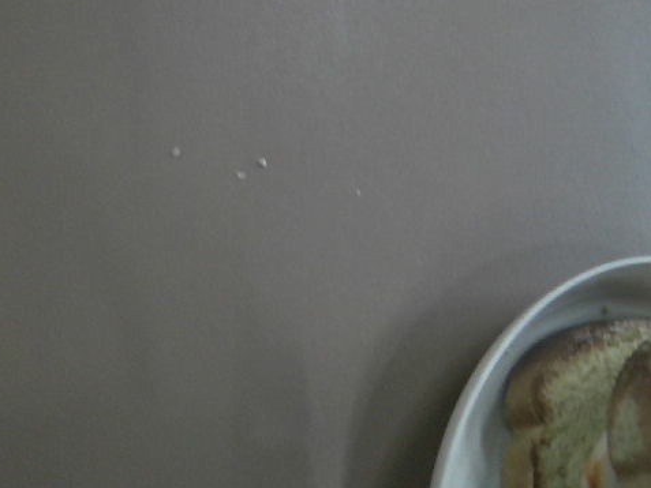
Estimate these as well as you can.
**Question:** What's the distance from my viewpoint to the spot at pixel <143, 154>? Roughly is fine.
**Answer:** ~20 cm.

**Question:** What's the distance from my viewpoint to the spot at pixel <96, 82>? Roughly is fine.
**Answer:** ~19 cm.

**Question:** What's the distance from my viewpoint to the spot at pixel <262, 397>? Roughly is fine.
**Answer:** ~20 cm.

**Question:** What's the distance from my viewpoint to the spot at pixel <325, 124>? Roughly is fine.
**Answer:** ~22 cm.

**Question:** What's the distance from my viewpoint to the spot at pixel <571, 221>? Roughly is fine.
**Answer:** ~25 cm.

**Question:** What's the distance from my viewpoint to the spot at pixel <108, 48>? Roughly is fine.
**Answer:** ~20 cm.

